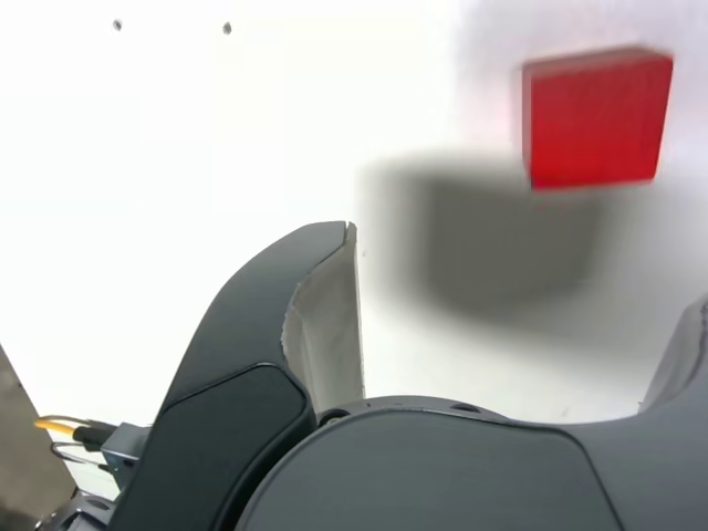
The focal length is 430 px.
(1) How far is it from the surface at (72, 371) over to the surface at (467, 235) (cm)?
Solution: Around 35.9 centimetres.
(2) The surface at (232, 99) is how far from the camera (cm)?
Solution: Around 21.0 centimetres.
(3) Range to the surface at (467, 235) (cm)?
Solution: Around 21.7 centimetres.
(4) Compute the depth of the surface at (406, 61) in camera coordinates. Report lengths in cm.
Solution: Around 18.2 centimetres.
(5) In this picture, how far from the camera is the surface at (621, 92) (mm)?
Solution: Around 136 millimetres.
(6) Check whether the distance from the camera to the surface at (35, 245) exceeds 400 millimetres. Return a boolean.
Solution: False
